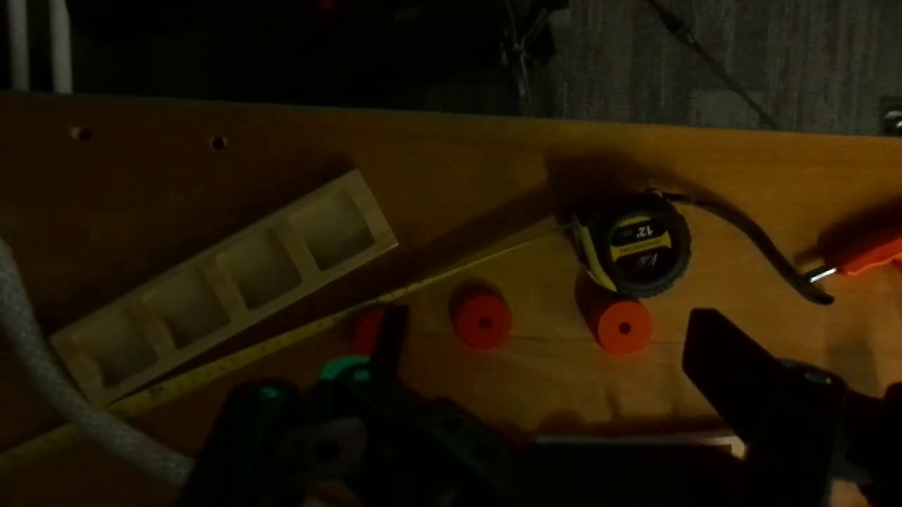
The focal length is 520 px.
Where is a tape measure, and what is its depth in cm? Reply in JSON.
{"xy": [631, 234], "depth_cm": 30.7}
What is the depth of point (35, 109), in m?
0.322
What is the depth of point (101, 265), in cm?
33.3
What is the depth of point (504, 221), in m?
0.337
